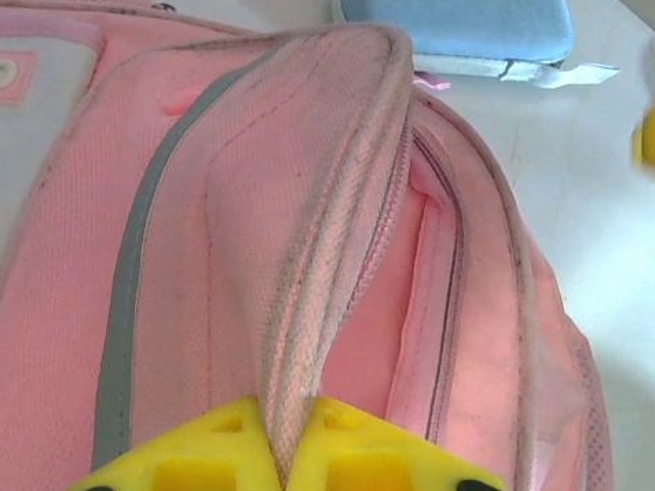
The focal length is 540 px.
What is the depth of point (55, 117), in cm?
22.5
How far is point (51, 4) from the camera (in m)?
0.26
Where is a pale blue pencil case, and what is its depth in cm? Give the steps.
Pixel: (456, 8)
Opposite edges: (341, 5), (573, 34)
Apparent size = √((573 − 341)² + (34 − 5)²) = 234 px
True size ≈ 16.7 cm
Depth = focal length × true size / apparent size = 540 × 16.7 / 234 = 38.5 cm
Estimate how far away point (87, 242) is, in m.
0.19
